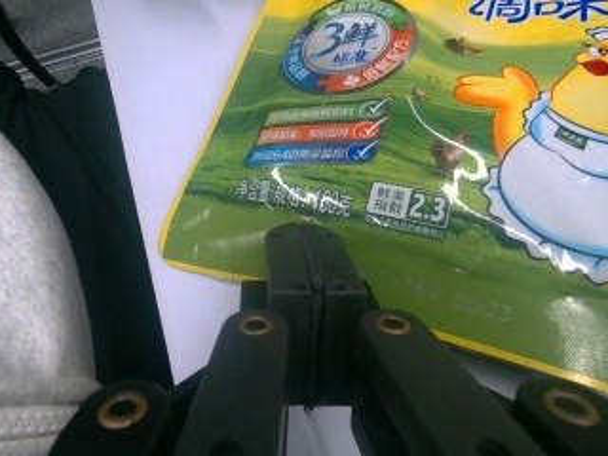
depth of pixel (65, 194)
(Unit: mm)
about 209 mm
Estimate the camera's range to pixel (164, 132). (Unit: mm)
about 134 mm
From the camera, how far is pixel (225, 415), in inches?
about 1.9 in
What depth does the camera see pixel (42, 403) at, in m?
about 0.118 m
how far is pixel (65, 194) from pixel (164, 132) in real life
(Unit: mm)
about 111 mm
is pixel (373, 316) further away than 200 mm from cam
no
